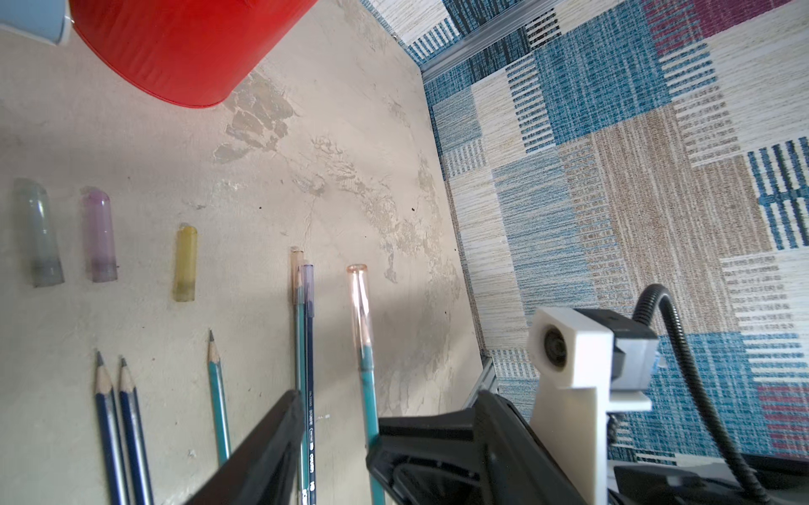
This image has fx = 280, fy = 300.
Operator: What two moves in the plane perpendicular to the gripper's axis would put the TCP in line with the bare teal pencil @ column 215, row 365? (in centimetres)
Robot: 11.9 centimetres left, 6.7 centimetres down
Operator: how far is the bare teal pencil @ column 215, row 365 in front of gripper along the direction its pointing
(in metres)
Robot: 0.074 metres
